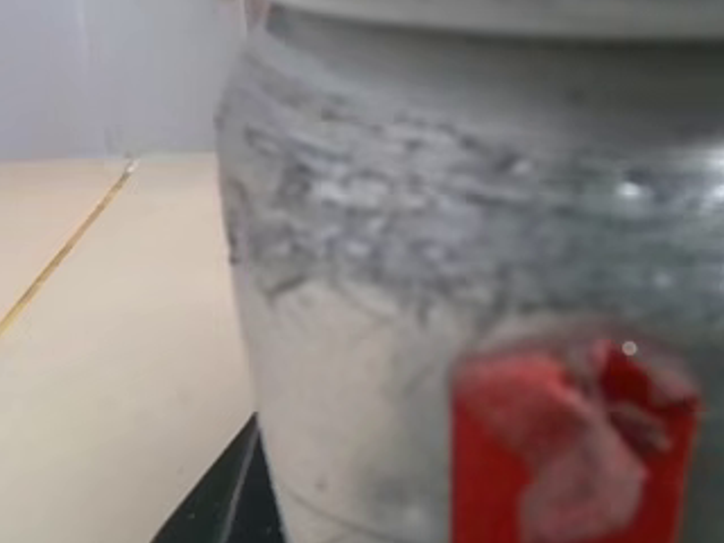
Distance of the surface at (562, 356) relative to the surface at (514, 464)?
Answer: 8 mm
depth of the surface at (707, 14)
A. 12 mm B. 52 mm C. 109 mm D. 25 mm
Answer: B
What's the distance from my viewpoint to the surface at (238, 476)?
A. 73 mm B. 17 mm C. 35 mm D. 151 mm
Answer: A
